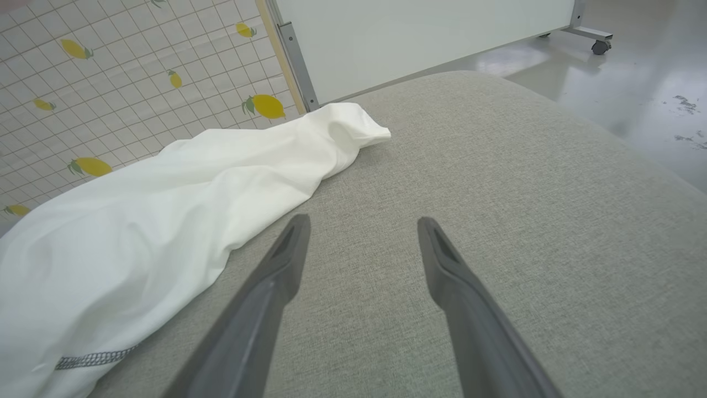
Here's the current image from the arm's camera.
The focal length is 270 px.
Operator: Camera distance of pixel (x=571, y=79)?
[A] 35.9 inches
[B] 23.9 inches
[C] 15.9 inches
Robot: [A]
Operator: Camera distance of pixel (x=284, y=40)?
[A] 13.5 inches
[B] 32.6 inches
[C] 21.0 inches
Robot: [B]
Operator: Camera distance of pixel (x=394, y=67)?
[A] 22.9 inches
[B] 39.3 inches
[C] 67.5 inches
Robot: [B]
